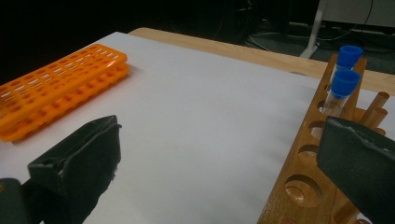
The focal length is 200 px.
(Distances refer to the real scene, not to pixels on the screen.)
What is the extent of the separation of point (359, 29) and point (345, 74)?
2071 millimetres

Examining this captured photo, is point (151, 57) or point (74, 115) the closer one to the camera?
point (74, 115)

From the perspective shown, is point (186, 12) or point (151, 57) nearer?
point (151, 57)

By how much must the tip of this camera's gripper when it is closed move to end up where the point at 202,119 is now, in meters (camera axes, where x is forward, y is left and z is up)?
(0.198, 0.000, -0.006)

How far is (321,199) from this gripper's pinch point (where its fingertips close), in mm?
86

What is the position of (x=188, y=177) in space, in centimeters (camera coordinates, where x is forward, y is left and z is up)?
(24.2, 1.0, -7.9)

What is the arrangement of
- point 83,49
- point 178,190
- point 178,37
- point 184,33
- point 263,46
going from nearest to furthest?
point 178,190 < point 83,49 < point 178,37 < point 184,33 < point 263,46

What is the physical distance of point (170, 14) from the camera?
5.224 ft

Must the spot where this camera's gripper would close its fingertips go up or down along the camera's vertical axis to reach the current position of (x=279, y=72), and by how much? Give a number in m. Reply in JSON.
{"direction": "up", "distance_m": 0.080}

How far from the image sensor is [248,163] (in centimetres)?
24.6

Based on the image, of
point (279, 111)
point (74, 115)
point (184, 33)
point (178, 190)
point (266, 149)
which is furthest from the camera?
point (184, 33)

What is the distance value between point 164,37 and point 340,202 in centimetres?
57.4

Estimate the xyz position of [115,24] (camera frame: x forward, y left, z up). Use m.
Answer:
(1.309, 0.527, 0.564)

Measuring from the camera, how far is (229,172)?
0.791ft

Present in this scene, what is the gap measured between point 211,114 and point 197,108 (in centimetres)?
2.6

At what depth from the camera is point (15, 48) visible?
86.7cm

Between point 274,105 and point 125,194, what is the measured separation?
24.3 centimetres

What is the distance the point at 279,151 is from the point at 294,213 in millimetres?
138

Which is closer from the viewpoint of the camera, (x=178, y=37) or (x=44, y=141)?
(x=44, y=141)

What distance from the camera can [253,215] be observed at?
0.667ft

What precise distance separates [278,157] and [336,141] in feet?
0.610

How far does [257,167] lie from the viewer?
0.241 m

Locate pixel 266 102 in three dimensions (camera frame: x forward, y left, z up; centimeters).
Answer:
(32.2, -11.1, 1.5)

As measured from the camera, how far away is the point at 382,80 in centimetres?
35.5

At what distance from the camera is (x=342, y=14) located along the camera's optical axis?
134.2 cm

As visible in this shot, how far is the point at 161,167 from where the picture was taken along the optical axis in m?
0.258

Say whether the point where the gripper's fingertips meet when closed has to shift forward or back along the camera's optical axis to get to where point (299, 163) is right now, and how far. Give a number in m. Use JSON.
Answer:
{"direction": "forward", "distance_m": 0.033}
